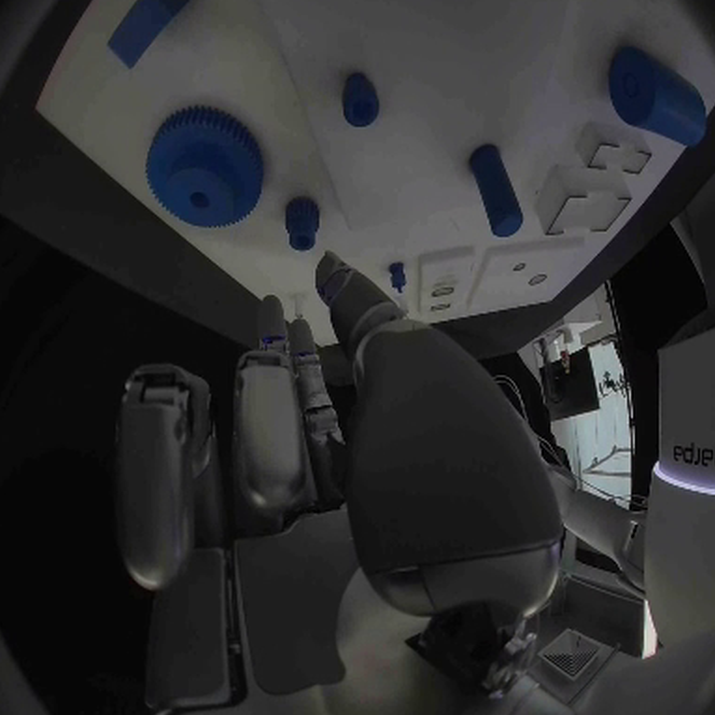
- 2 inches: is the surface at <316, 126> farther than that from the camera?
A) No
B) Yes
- B
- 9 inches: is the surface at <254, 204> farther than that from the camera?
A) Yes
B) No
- B
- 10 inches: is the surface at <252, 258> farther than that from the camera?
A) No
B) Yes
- A
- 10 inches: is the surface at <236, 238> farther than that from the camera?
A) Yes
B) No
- B
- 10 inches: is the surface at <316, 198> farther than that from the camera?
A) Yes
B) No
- B
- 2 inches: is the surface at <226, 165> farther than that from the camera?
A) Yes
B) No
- A
